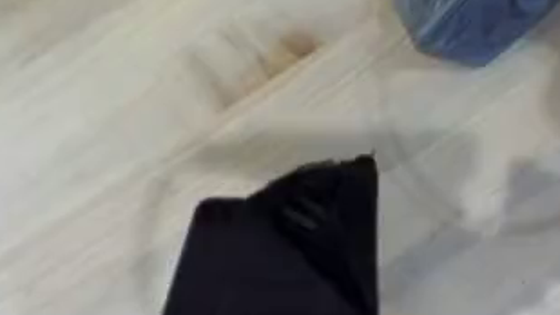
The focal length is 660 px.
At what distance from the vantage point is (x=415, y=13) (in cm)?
38.8

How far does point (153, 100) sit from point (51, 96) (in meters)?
0.061

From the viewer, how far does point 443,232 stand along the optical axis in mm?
413

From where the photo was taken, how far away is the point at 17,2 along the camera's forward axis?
0.436m

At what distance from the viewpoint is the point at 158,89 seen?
42.8 cm

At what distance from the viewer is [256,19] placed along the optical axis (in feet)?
1.399

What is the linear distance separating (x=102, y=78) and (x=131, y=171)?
0.061 metres

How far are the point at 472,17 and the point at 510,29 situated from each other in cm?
3.9

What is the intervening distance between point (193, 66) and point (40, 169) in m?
0.110

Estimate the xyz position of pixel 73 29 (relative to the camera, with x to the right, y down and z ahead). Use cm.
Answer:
(-12.7, -8.0, 43.3)

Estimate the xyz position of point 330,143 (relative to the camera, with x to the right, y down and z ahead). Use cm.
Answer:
(3.3, -0.9, 42.0)

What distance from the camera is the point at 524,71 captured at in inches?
16.32

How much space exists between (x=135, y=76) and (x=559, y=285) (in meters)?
0.300

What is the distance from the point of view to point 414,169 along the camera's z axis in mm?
416

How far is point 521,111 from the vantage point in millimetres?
414

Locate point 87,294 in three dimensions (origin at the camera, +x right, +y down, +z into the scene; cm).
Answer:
(-11.3, 8.2, 42.4)

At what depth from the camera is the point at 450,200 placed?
0.414 m

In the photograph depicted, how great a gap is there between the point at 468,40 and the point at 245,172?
160 mm
